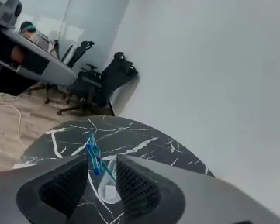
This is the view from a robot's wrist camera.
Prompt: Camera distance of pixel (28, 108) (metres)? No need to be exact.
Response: about 1.21 m

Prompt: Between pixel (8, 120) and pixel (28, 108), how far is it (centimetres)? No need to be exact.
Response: about 38 cm

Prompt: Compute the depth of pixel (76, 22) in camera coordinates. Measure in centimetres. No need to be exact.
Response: about 173 cm

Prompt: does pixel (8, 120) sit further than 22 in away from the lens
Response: yes

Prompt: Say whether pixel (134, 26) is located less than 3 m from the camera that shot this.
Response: yes

